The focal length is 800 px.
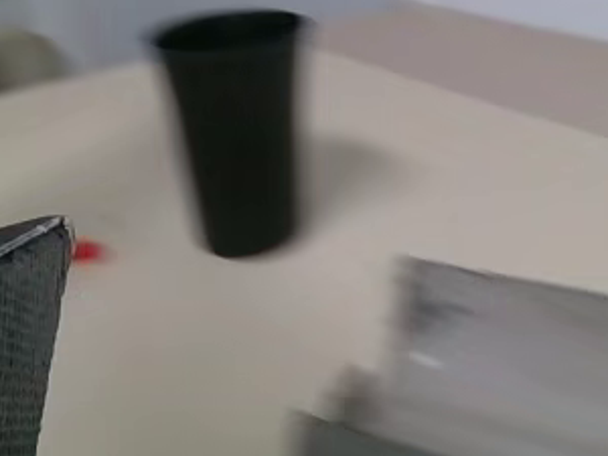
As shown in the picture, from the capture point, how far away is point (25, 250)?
8.6cm

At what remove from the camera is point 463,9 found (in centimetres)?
80.9

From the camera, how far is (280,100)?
0.388 meters

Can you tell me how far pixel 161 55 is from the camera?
0.358 meters

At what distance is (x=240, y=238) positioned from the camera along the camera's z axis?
1.339ft

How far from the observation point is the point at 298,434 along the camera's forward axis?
260 millimetres

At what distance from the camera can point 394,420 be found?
0.972 feet

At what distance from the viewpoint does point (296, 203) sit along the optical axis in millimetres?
435

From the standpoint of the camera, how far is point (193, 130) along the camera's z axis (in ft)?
1.224
